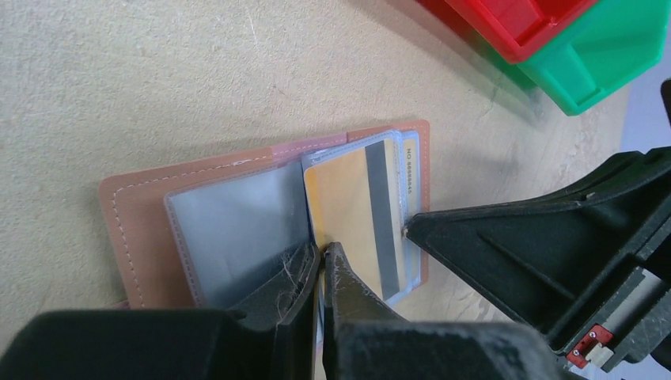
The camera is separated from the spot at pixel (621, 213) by 14.5 centimeters.
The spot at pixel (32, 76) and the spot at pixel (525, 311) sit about 20.5 centimeters from each other.
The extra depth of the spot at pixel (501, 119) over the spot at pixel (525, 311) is 10.5 centimeters.
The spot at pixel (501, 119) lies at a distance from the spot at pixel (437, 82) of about 9.0 centimeters.
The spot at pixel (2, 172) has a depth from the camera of 9.0 centimeters.
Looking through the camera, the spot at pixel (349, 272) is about 10.5 centimeters away.
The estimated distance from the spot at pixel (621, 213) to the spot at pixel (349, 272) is 12.7 centimeters.
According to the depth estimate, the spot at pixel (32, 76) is 9.1 centimeters from the camera.
